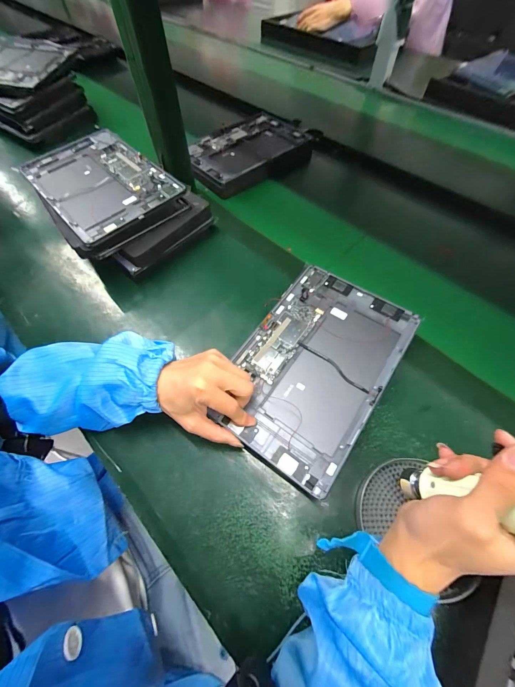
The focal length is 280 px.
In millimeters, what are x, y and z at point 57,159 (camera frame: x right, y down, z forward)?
(-335, -307, 469)

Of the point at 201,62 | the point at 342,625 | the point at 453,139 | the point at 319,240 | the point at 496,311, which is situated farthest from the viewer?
the point at 201,62

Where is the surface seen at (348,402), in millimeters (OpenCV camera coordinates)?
(103, 67, 317)

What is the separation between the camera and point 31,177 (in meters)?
0.454

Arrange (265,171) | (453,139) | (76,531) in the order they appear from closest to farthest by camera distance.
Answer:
(76,531), (265,171), (453,139)

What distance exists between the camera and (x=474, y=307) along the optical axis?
41.6 cm

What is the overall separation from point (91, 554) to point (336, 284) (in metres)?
0.434

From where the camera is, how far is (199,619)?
1.336 feet

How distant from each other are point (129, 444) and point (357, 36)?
53.45 inches

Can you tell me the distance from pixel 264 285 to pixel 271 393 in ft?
0.605

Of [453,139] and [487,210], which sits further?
[453,139]

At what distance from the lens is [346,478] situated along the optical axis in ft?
1.004

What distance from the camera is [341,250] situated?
0.492 metres

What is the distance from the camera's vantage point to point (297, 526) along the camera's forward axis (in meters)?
0.286

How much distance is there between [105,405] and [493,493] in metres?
0.330

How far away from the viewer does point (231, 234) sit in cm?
47.8

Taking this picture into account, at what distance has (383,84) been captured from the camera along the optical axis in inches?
29.82

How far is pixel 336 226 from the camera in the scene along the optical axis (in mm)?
510

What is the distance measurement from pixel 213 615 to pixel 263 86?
1208mm

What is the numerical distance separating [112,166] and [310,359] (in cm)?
44.6

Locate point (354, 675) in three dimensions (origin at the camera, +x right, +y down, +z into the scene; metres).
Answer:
(0.062, 0.210, 0.177)

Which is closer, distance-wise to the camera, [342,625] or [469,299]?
[342,625]

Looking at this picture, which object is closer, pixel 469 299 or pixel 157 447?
pixel 157 447
